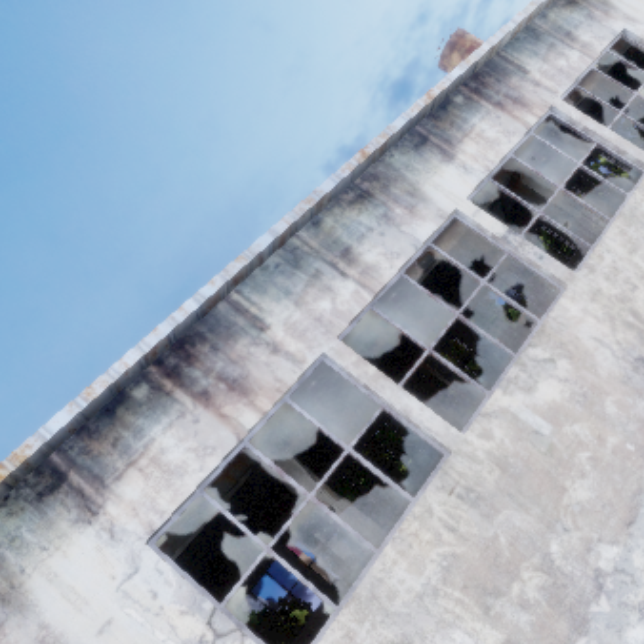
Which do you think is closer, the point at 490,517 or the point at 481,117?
the point at 490,517

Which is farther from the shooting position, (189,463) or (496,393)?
(496,393)

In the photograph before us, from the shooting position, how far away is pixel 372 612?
841cm

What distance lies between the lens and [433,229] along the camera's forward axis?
11.5 m

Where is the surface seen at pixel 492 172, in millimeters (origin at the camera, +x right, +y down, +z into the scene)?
(3638, -3177, 12434)

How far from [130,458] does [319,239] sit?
15.7 ft

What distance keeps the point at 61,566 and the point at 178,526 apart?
10.5ft

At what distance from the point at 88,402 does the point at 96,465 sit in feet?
2.95

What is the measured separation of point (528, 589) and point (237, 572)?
1622 centimetres

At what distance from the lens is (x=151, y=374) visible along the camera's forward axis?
9.83 m

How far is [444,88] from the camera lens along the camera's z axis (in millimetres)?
12646

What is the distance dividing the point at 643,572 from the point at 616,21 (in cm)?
1352

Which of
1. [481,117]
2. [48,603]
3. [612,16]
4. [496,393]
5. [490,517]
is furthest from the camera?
[612,16]

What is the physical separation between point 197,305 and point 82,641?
470cm

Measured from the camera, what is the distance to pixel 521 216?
35.0 m

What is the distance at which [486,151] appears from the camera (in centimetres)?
1249

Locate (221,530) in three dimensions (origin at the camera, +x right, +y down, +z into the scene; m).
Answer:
(-3.58, 7.75, 23.72)

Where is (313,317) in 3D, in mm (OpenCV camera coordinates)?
(-90, -100, 10441)

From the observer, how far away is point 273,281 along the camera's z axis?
1072cm

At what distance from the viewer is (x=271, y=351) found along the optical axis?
10.1m

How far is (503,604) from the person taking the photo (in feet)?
27.9

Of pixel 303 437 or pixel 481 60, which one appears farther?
pixel 303 437

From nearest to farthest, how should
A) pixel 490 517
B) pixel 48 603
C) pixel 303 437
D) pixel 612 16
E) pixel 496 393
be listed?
pixel 48 603, pixel 490 517, pixel 496 393, pixel 612 16, pixel 303 437
